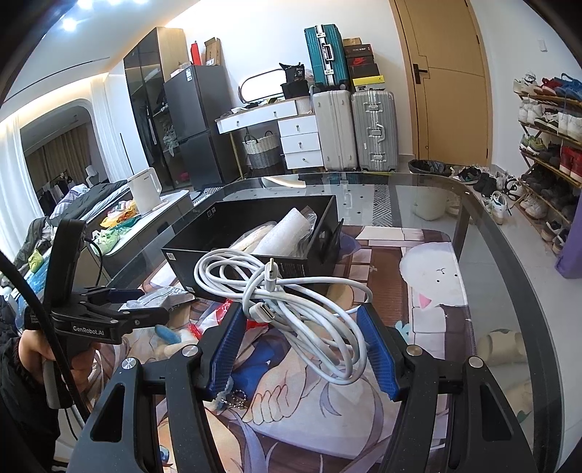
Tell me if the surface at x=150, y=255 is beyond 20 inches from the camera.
No.
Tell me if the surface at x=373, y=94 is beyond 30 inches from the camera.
Yes.
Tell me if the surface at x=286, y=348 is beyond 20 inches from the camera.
No.
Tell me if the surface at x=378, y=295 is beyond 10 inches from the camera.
No.
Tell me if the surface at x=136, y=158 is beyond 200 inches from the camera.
No.
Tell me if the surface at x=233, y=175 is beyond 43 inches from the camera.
Yes.
